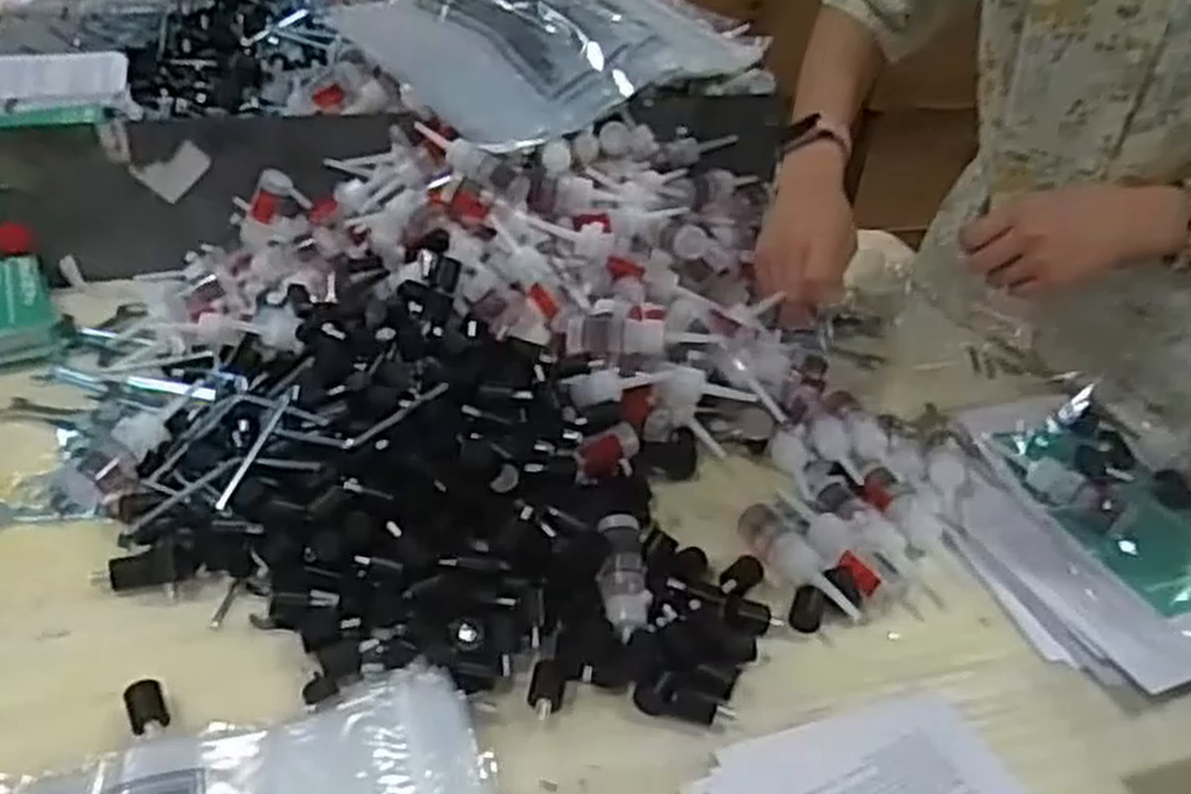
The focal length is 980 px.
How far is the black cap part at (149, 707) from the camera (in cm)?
52.0
